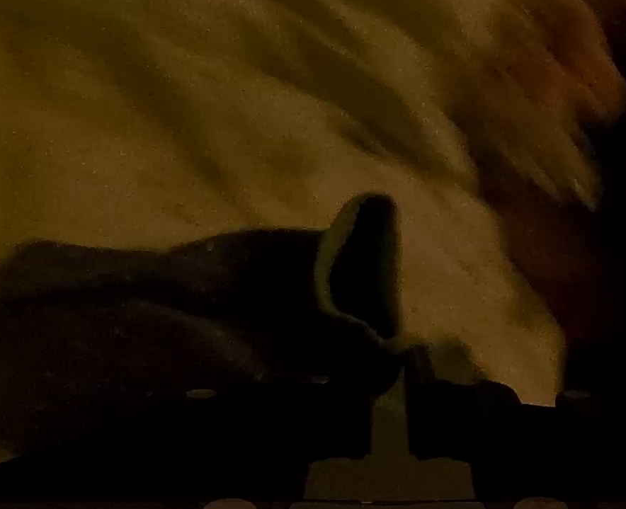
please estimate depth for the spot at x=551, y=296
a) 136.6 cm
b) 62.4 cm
b
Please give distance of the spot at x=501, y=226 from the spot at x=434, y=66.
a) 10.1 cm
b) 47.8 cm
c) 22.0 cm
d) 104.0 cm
c
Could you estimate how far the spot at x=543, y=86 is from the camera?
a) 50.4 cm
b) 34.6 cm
a
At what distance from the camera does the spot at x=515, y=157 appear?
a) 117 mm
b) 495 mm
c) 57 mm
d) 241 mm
b
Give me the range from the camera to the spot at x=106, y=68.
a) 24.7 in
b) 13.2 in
b
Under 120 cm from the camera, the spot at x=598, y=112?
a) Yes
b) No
a
